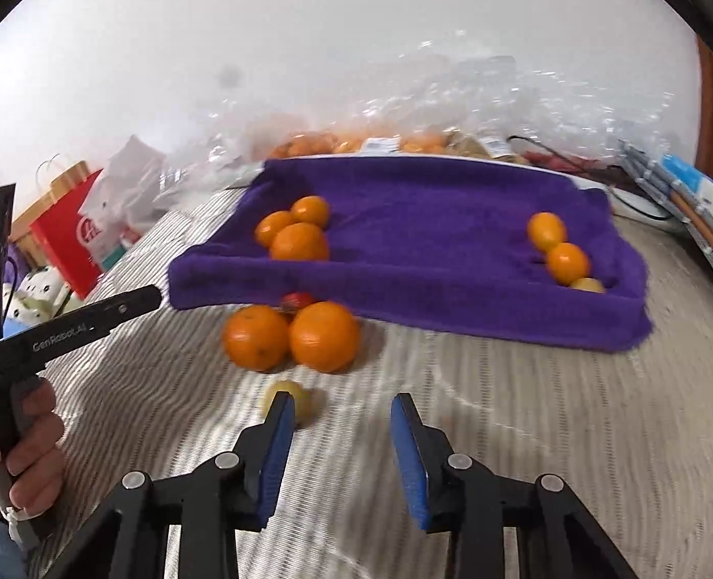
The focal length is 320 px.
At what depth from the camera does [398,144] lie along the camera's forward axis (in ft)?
1.27

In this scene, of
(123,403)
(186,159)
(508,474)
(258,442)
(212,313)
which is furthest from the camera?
(186,159)

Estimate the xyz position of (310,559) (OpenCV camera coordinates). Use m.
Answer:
(-0.019, 0.115, 0.098)

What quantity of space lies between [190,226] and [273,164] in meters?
0.14

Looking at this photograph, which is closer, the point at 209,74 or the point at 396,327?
the point at 396,327

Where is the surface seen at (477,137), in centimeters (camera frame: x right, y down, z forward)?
(15.9, -20.2, 36.0)

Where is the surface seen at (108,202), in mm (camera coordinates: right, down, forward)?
(-463, -181, 446)

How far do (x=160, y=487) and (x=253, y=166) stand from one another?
0.37 m

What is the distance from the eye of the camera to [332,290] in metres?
0.20

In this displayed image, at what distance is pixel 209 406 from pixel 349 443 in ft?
0.29

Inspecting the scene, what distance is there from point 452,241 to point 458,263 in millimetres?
31

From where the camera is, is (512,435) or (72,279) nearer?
(512,435)

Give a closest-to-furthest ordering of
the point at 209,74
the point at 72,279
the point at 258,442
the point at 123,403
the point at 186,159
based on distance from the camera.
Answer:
the point at 258,442, the point at 123,403, the point at 186,159, the point at 209,74, the point at 72,279

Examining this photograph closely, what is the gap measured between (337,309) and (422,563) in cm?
13.7

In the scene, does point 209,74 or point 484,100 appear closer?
point 484,100

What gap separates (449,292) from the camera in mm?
175

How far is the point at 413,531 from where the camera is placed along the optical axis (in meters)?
0.10

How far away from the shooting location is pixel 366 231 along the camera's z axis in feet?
0.90

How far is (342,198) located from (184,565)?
0.34 m

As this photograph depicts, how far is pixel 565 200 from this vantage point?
26.0 centimetres

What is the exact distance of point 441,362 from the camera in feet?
0.57

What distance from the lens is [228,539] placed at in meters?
0.04

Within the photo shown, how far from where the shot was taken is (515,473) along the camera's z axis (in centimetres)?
11.7
